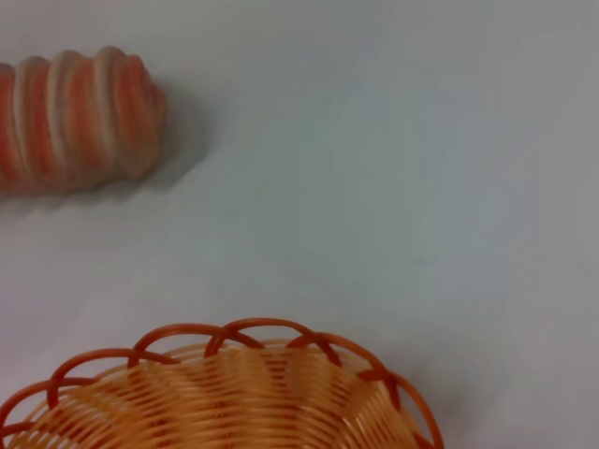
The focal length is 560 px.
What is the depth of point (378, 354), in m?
0.225
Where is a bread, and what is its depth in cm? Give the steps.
Position in the image: (74, 118)
Edge pixels: (83, 55), (83, 189)
Apparent size = 189 - 55 = 134 px
True size ≈ 6.0 cm
Distance = focal length · true size / apparent size = 560 · 6.0 / 134 = 25.1 cm
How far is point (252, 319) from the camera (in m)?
0.236
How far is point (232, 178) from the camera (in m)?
0.263
